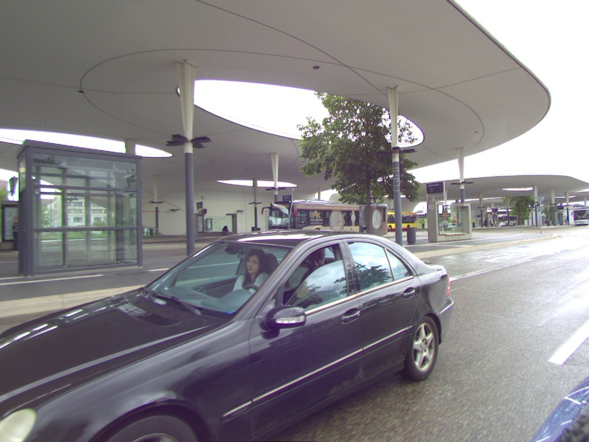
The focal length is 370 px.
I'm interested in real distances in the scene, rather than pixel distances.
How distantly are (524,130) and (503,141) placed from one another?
4.09m

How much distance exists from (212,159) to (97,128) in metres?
11.3

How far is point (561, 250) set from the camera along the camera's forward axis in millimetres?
16992

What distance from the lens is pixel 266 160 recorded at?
32.9m

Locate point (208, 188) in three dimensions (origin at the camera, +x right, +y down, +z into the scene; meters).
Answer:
(-12.49, -4.47, 52.31)

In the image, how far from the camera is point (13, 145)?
2565cm

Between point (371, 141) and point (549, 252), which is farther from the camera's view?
point (371, 141)

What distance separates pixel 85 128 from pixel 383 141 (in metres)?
17.5

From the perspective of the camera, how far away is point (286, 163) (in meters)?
34.6

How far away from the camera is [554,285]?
27.5ft

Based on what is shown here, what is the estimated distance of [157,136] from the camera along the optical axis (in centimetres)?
2321

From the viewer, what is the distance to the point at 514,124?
24747mm

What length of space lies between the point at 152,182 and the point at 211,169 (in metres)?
6.70

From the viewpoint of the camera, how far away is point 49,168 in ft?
29.7

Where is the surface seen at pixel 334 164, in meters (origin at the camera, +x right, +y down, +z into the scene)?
(2.14, -2.98, 20.04)

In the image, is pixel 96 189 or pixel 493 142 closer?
pixel 96 189

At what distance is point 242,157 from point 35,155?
2113cm

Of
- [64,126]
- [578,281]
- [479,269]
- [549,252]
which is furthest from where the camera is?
[64,126]

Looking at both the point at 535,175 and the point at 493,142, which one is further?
the point at 535,175

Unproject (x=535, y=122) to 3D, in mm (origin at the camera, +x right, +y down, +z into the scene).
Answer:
(16461, -6504, 25510)

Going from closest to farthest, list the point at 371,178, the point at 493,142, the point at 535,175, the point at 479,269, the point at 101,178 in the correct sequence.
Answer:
the point at 479,269 → the point at 101,178 → the point at 371,178 → the point at 493,142 → the point at 535,175

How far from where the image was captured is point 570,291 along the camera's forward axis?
776 centimetres

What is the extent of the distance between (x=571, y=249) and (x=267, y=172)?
1101 inches
